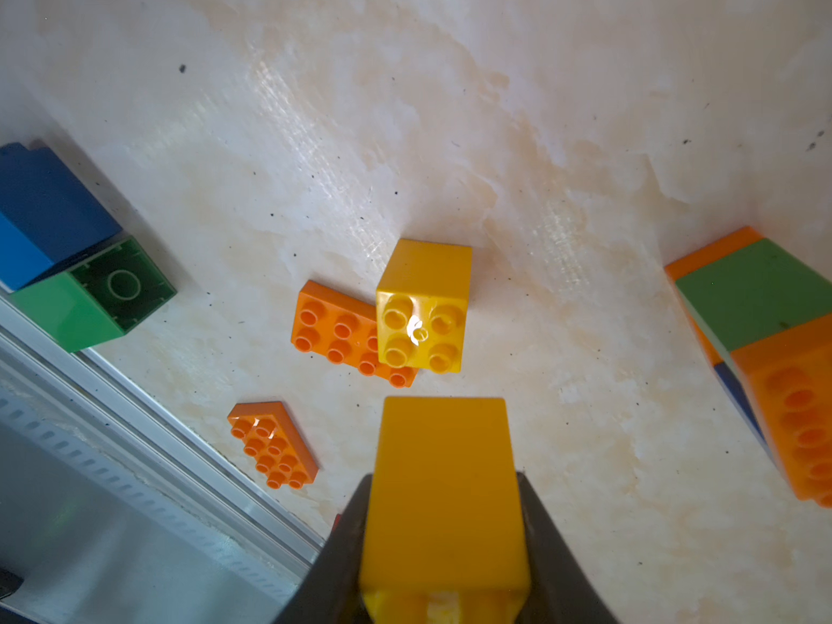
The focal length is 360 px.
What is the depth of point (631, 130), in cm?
12.6
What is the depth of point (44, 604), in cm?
46.6
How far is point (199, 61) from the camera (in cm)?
12.9
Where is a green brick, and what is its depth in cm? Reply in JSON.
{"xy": [757, 294], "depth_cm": 11.6}
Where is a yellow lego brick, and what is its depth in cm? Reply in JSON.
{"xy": [424, 284], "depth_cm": 12.8}
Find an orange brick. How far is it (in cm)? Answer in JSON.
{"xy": [262, 426], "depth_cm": 21.0}
